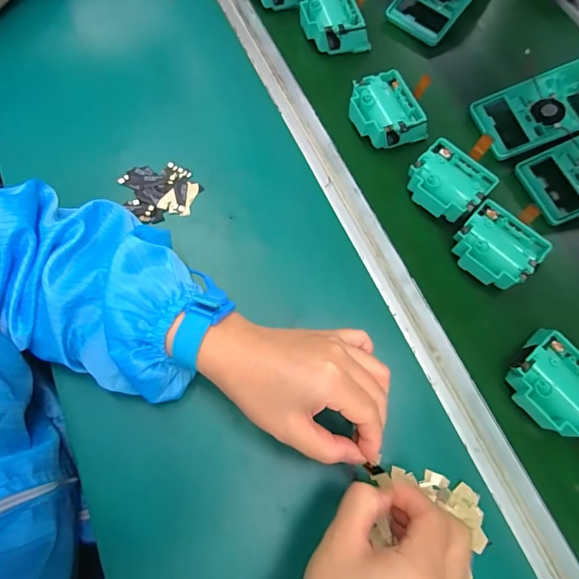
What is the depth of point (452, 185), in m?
0.403
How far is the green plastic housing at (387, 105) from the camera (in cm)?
45.4
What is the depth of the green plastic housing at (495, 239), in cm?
39.8
